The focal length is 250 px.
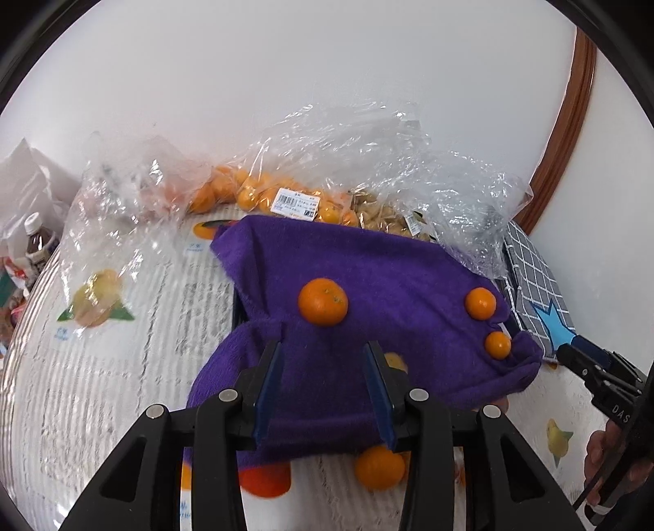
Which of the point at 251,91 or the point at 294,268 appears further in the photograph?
the point at 251,91

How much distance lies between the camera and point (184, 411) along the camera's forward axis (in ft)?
0.234

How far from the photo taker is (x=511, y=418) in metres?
0.189

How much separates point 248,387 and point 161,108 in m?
0.417

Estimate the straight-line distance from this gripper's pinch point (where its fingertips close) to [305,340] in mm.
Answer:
71

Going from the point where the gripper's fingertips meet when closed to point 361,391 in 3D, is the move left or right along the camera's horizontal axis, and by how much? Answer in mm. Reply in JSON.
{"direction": "right", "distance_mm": 30}

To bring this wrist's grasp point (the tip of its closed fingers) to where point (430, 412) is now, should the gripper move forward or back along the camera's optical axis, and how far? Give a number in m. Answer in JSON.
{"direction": "back", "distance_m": 0.064}

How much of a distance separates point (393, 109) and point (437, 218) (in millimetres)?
169

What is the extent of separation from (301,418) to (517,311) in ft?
1.164

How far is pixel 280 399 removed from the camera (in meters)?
0.159

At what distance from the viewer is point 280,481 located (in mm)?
120

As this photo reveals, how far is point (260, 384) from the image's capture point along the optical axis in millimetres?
82

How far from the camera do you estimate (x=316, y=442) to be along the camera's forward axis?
0.127 metres

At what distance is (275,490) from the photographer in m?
0.115

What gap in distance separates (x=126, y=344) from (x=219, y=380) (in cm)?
9.9

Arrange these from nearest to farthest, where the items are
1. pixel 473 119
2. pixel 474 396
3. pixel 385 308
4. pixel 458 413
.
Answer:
pixel 458 413 → pixel 474 396 → pixel 385 308 → pixel 473 119

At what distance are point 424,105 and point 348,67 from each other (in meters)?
0.154

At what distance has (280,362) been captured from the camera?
4.15 inches

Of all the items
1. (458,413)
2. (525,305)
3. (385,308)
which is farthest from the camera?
(525,305)

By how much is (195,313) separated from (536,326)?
0.466 metres

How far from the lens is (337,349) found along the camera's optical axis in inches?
7.93

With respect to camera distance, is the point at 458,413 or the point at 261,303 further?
the point at 261,303

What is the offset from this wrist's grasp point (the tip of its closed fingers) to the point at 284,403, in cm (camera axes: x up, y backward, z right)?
(-4.7, -2.7, -2.6)

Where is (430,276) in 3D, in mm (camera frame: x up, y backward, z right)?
(9, -317, 144)

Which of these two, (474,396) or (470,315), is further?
(470,315)

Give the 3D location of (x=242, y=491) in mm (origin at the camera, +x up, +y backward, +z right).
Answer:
(-127, -108, -50)

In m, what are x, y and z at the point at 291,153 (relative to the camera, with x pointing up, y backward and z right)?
(0.179, -0.313, -0.044)
